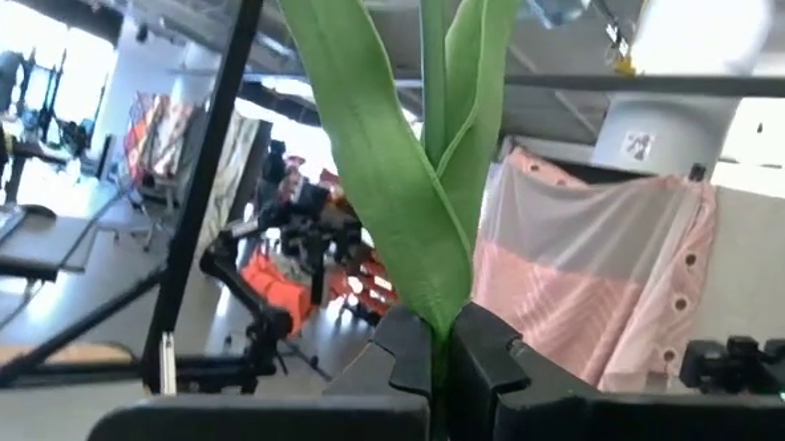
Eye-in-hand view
the green stem at (433, 28) along-axis offset from fingertips (cm): 0.9
